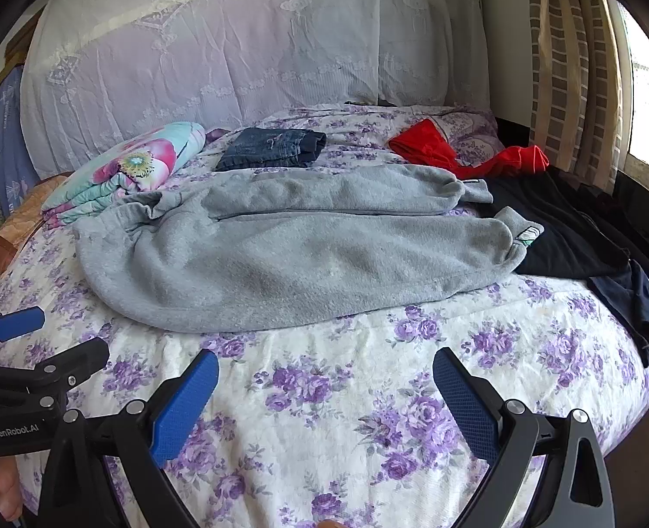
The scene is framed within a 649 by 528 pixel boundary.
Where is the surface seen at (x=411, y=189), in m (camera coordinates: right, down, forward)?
(0.142, -0.124, 0.414)

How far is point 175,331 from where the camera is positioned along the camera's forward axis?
0.699 feet

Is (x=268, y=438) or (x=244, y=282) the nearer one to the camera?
(x=268, y=438)

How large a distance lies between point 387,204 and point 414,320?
214 millimetres

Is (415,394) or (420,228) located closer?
(415,394)

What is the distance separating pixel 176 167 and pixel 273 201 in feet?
1.427

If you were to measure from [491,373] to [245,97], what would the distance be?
93.3cm

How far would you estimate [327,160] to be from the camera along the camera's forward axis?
2.071 ft

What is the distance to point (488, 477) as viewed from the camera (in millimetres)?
38

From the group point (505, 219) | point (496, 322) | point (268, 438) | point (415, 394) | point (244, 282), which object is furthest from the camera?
point (505, 219)

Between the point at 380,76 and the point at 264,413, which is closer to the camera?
the point at 264,413

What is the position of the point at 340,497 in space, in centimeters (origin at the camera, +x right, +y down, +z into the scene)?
(0.9, 13.0, 10.8)

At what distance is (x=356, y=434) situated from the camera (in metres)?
0.141

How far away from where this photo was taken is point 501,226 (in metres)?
0.296

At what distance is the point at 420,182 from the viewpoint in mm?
426

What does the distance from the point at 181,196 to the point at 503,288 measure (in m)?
0.458

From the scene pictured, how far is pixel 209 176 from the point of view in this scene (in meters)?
0.598

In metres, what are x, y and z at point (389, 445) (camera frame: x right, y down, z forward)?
(0.040, 0.111, 0.134)

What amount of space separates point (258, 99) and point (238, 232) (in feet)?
2.082

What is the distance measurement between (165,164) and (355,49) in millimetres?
643

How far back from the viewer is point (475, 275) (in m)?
0.252

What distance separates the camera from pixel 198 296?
9.37 inches

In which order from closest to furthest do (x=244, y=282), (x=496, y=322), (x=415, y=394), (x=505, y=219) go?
1. (x=415, y=394)
2. (x=496, y=322)
3. (x=244, y=282)
4. (x=505, y=219)
